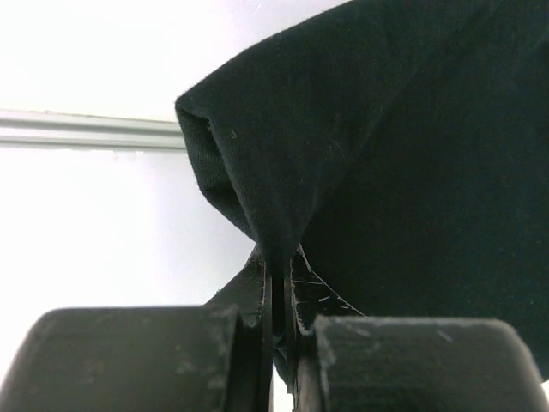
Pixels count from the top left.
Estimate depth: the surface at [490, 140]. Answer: The surface at [490, 140] appears at a camera distance of 213 mm.
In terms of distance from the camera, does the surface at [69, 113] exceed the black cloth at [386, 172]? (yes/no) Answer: Yes
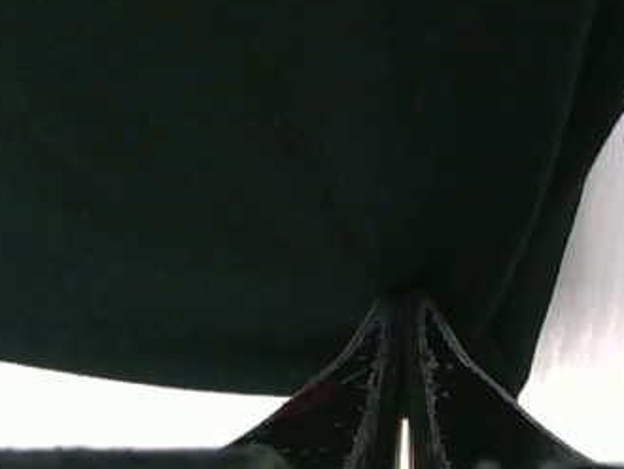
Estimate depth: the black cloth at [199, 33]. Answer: The black cloth at [199, 33] appears at a camera distance of 123 mm.
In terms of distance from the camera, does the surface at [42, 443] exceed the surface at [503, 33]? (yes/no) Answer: Yes
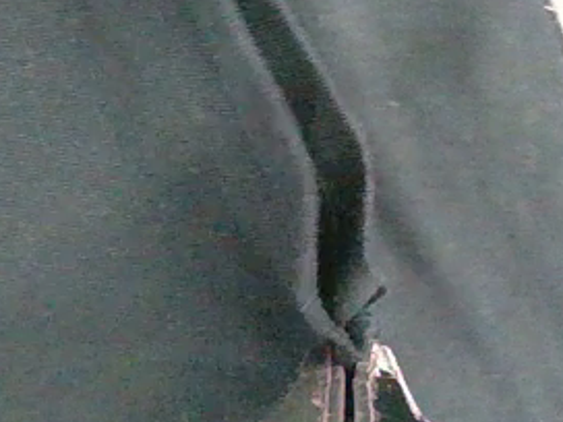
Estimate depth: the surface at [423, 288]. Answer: The surface at [423, 288] appears at a camera distance of 178 mm.
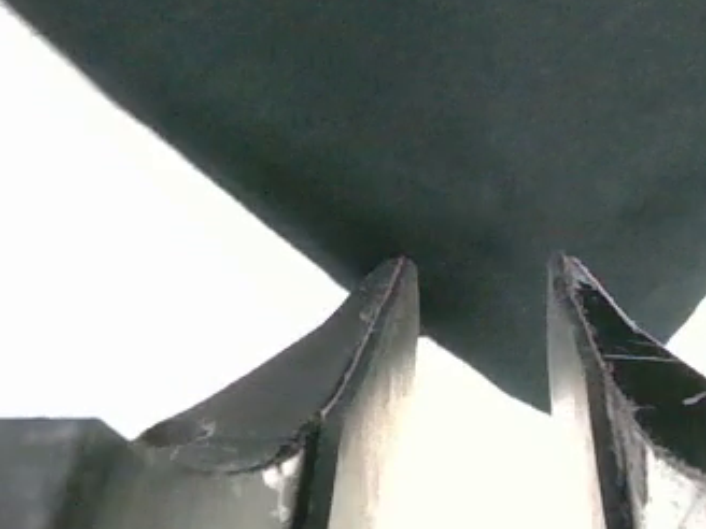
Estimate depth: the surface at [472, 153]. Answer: The surface at [472, 153] appears at a camera distance of 153 mm.
